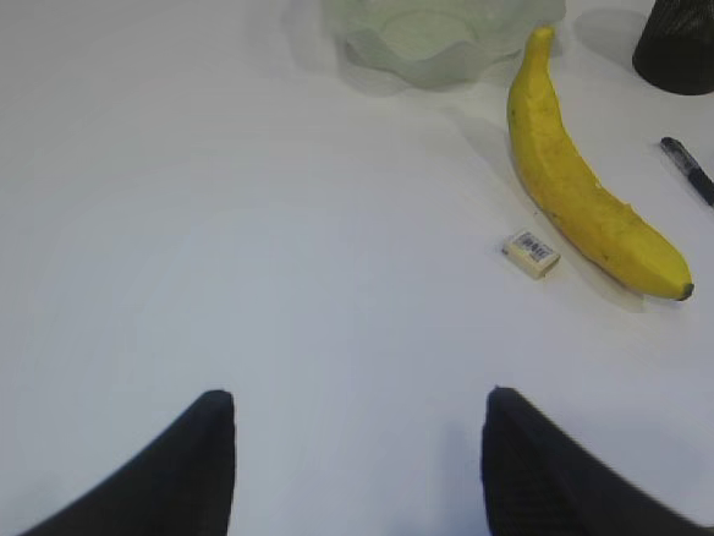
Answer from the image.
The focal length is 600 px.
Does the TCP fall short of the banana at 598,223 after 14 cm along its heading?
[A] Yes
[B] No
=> [A]
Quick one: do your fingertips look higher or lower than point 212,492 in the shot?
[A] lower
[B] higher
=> [B]
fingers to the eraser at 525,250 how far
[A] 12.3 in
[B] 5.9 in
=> [A]
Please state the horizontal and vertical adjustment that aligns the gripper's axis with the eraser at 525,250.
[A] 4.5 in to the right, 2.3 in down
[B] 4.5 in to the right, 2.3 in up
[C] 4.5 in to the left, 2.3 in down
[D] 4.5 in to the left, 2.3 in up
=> [A]
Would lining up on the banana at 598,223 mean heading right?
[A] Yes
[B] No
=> [A]
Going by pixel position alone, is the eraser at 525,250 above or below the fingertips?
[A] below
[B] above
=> [B]
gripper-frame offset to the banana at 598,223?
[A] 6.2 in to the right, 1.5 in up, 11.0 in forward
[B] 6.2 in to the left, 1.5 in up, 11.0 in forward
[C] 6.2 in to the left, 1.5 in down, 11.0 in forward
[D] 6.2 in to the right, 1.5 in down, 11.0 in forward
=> [D]
